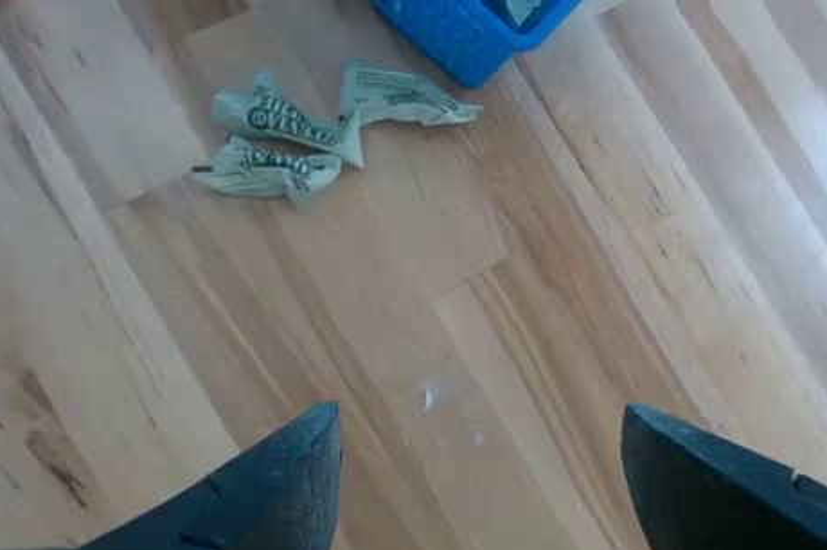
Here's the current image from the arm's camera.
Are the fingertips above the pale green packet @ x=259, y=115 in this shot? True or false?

False

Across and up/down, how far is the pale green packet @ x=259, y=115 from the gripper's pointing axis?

Left by 0.076 m, up by 0.053 m

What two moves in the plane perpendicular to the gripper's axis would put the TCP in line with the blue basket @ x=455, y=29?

Left by 0.003 m, up by 0.083 m

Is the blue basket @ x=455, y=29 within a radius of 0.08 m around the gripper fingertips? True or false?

False

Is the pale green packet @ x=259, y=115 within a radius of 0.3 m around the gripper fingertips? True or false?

True

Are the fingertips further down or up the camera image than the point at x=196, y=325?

Down

